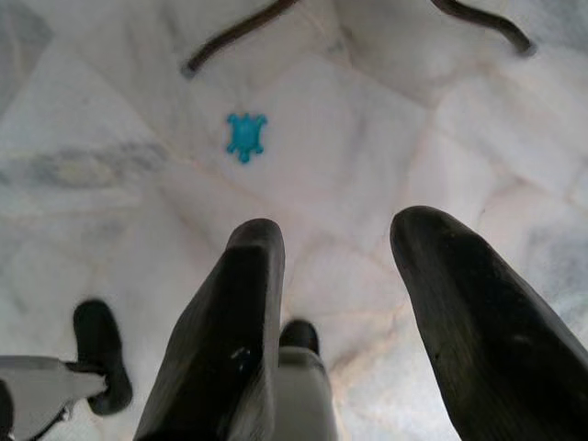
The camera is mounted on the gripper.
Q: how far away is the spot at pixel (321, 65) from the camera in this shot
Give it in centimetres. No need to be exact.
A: 68 cm
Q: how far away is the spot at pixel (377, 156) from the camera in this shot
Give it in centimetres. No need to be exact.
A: 66 cm
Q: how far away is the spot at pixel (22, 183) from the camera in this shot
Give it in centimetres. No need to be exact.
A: 67 cm
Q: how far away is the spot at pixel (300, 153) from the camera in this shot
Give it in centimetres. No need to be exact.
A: 66 cm
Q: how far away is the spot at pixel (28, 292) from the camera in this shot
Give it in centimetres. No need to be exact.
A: 66 cm
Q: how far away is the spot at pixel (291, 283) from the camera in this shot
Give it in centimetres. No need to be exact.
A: 64 cm
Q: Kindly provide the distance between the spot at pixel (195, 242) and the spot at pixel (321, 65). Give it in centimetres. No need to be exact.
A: 40 cm
